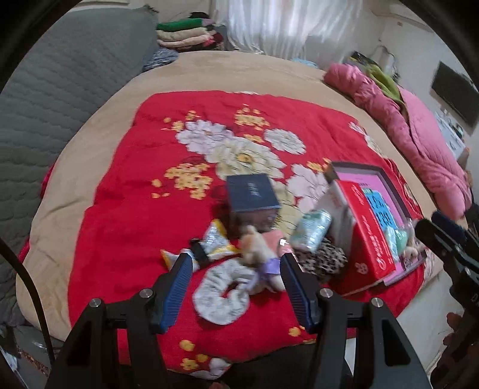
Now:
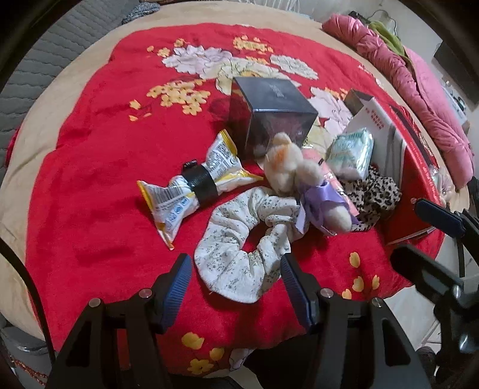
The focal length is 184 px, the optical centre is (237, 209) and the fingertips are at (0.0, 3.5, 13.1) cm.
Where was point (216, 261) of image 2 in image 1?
[205, 301]
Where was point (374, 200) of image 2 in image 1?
[322, 266]
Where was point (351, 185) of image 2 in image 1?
[305, 256]
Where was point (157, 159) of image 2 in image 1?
[172, 233]
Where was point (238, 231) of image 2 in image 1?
[220, 285]
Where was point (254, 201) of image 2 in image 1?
[230, 268]
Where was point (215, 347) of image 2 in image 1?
[201, 353]
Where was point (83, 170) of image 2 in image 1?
[119, 230]
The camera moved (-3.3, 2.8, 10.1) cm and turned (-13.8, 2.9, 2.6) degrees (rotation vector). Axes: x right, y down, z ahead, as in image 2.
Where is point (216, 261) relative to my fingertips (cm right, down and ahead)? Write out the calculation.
Same point in image 1: (205, 301)
Lens distortion: too large to triangulate
Depth ≈ 13.1 cm
Right of the camera = (x - centre x) · depth / focal length = (216 - 237) · 13.1 / 184 = -1.5 cm
Down from the camera = (y - centre y) · depth / focal length = (261 - 209) · 13.1 / 184 = 3.7 cm
Offset = (right, down, depth) - fingertips = (-1.5, 3.7, 13.1) - (0.0, 3.5, 13.1) = (-1.5, 0.2, 0.0) cm
Between the fingers? yes
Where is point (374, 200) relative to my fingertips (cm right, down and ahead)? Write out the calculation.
Same point in image 1: (322, 266)
Lens distortion: too large to triangulate
Depth ≈ 15.9 cm
Right of the camera ≈ 14.9 cm
Down from the camera ≈ -0.9 cm
Offset = (right, down, depth) - fingertips = (14.9, -0.9, 15.9) - (0.0, 3.5, 13.1) = (14.9, -4.4, 2.8) cm
Between the fingers? no
